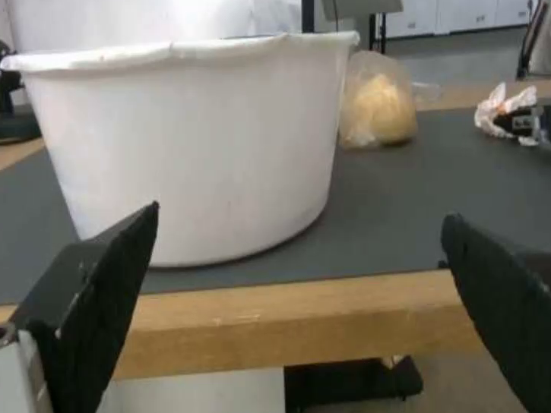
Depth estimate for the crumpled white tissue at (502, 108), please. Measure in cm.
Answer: Approximately 41.0 cm.
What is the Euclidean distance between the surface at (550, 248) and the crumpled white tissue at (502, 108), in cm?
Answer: Around 23.2 cm, point to point.
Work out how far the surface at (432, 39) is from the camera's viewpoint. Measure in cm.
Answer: About 296.8 cm.
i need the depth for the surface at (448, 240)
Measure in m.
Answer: Somewhere near 0.120 m.
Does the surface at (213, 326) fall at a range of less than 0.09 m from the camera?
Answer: nope
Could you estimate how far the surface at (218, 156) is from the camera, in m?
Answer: About 0.191 m from the camera.
